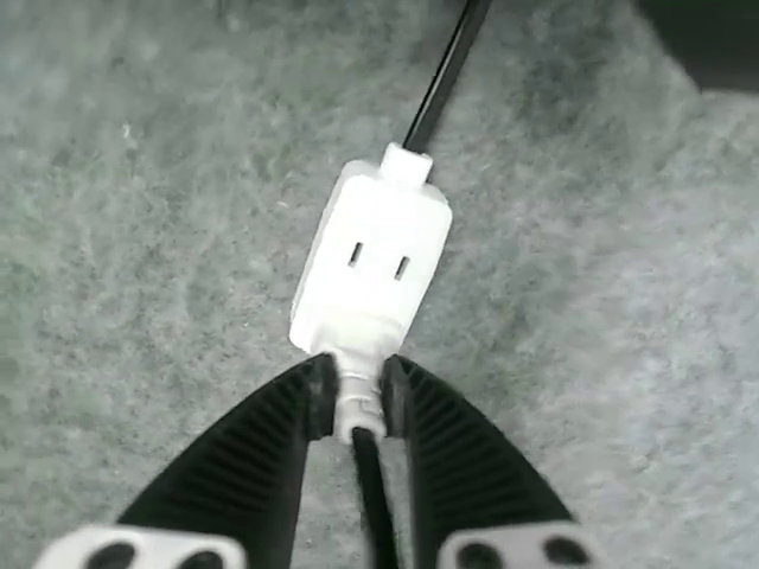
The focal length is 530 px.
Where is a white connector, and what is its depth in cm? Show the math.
Pixel: (377, 245)
Endpoints: (304, 272), (418, 308)
Size in the image = √((418 − 304)² + (308 − 272)²) = 120 px
True size ≈ 3.1 cm
Depth = focal length × true size / size in the image = 530 × 3.1 / 120 = 13.7 cm
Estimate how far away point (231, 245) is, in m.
0.146
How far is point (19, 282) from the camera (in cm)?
14.7
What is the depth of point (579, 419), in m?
0.182
